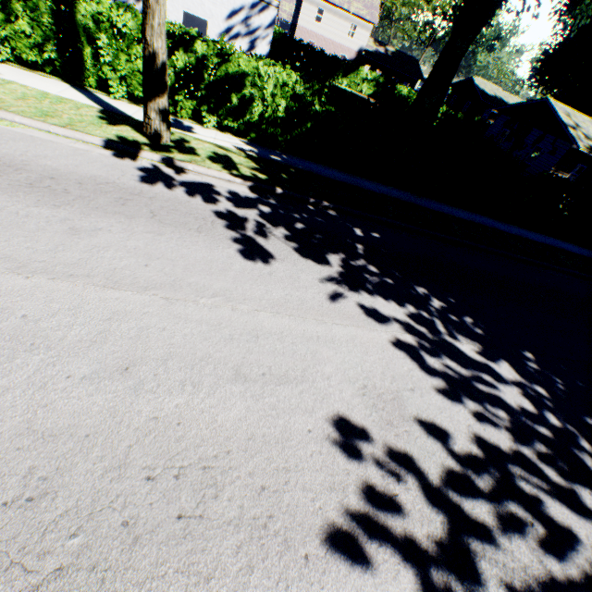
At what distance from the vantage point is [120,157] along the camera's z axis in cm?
664

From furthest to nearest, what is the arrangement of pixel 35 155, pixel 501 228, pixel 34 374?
pixel 501 228
pixel 35 155
pixel 34 374

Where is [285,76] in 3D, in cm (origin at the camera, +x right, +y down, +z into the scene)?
(-32, -669, 901)

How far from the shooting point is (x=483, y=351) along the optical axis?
18.7 ft

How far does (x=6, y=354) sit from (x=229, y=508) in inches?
108

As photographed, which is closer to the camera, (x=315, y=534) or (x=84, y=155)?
(x=315, y=534)

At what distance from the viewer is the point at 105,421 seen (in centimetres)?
289

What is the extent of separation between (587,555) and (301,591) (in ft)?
11.7

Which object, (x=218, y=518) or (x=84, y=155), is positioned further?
(x=84, y=155)

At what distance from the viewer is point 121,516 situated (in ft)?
8.02

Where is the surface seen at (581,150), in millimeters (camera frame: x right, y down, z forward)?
(22414, -11443, 23250)

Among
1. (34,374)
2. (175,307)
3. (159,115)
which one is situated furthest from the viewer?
(159,115)

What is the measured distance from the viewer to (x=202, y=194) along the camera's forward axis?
661cm

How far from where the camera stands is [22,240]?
411 centimetres

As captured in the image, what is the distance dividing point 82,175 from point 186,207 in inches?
77.4

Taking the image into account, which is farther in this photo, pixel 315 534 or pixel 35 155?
pixel 35 155

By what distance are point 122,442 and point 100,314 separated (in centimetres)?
165

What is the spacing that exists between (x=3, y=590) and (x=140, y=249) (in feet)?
12.8

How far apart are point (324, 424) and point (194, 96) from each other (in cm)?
996

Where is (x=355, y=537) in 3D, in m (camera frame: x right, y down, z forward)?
(0.58, 2.34, 2.87)

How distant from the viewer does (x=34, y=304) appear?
11.5 feet

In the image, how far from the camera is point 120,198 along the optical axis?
554 cm

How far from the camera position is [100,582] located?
216 centimetres
